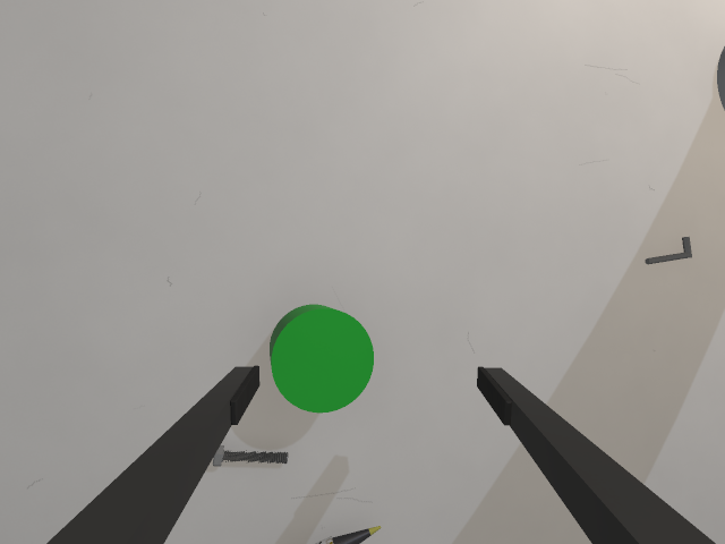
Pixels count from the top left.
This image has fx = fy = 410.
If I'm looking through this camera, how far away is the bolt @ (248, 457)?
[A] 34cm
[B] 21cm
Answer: [B]
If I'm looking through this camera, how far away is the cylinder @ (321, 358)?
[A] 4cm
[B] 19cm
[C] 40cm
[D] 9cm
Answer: [B]
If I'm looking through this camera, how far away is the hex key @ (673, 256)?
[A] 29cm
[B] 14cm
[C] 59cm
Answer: [A]
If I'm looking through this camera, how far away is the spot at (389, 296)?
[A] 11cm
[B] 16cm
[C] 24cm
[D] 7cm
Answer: [C]
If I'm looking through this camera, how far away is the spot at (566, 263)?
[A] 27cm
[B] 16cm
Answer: [A]
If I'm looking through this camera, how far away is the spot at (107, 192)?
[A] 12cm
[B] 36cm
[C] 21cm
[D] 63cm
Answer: [C]
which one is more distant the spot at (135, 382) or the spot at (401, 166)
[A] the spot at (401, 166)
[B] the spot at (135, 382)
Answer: [A]
